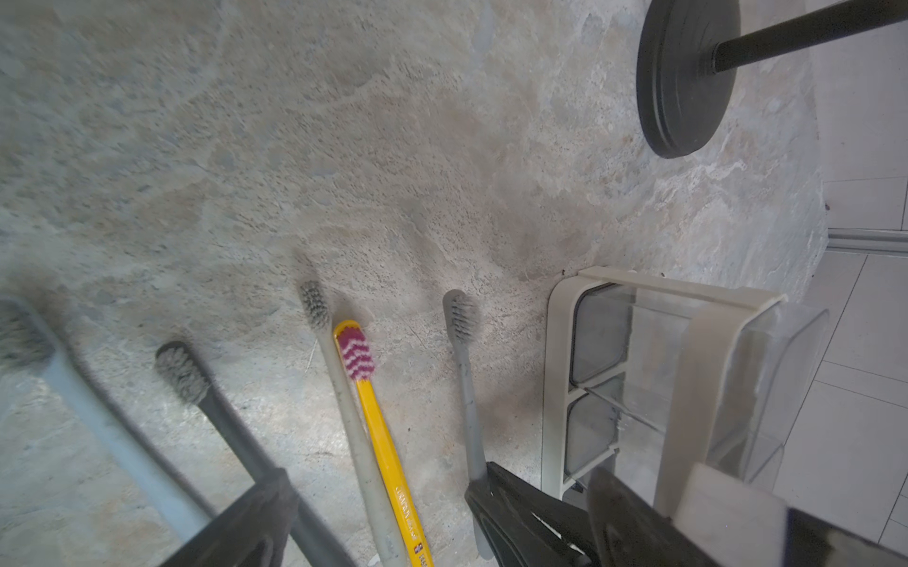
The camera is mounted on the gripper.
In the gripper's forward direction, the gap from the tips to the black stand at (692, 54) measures 193 mm.
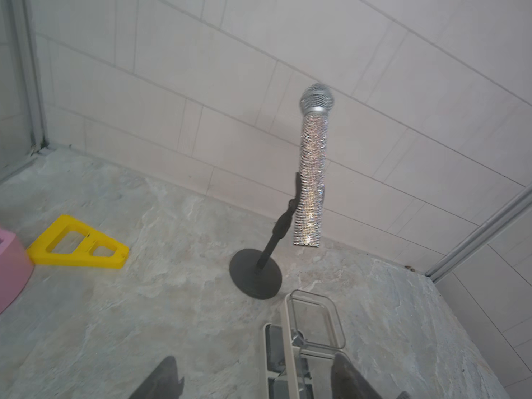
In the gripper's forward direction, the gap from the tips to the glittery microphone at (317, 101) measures 323 mm.
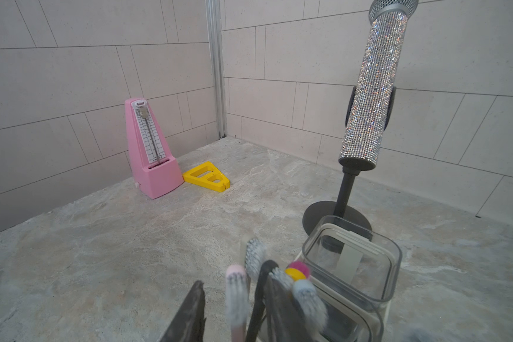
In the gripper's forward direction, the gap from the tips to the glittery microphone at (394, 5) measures 238 mm.
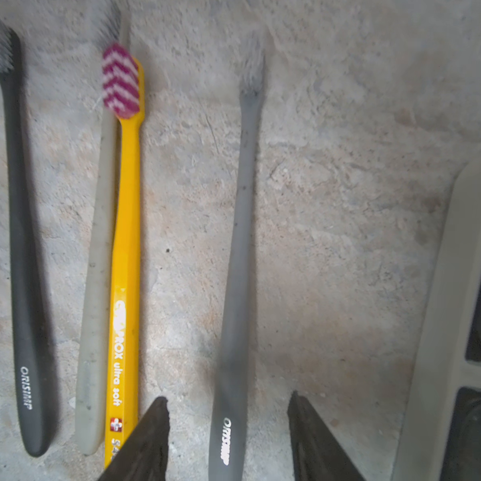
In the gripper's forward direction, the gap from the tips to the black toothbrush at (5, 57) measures 84 mm.
